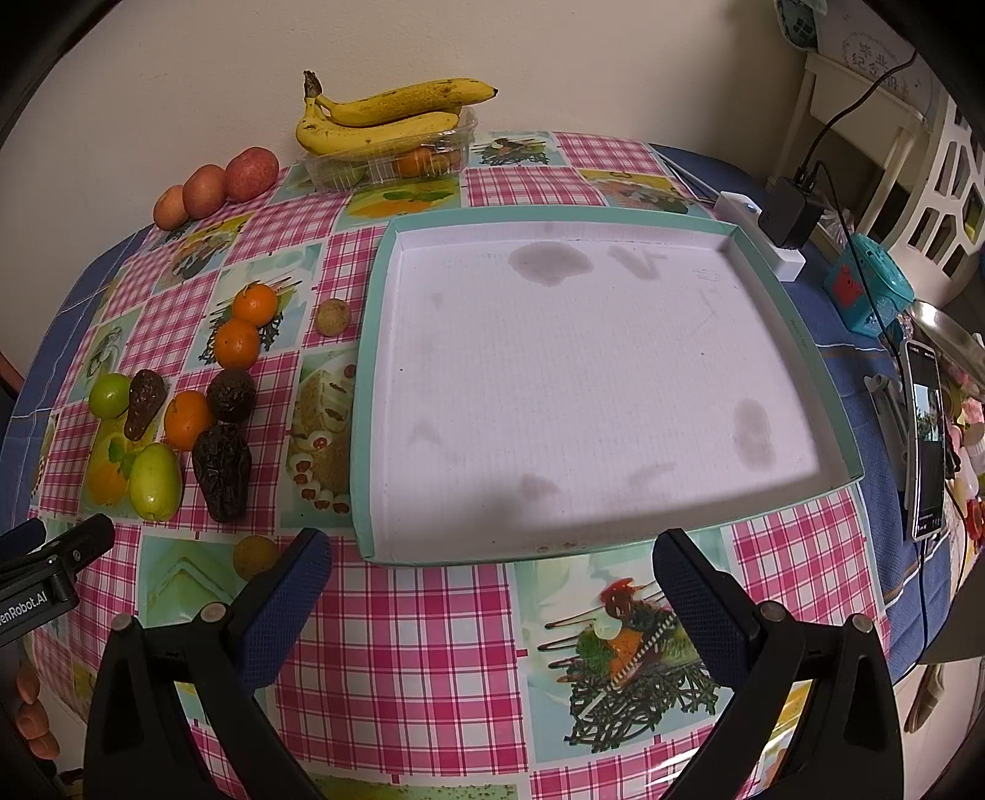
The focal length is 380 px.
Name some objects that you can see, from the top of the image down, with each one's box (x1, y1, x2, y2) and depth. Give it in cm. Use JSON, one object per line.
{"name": "yellow banana", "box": [296, 71, 458, 159], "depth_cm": 26.8}
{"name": "clear plastic container", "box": [301, 106, 477, 191], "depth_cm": 31.2}
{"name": "small orange", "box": [395, 146, 451, 178], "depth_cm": 31.5}
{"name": "red potato", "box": [225, 147, 279, 202], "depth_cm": 32.9}
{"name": "white power strip", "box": [714, 192, 805, 282], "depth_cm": 28.3}
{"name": "white shallow box", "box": [352, 206, 861, 564], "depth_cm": 21.1}
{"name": "small orange", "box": [232, 282, 278, 328], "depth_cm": 22.4}
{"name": "small orange", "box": [214, 318, 260, 370], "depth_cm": 20.8}
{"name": "small orange", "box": [164, 390, 215, 452], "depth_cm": 17.9}
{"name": "dark dried date", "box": [191, 423, 252, 522], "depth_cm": 16.8}

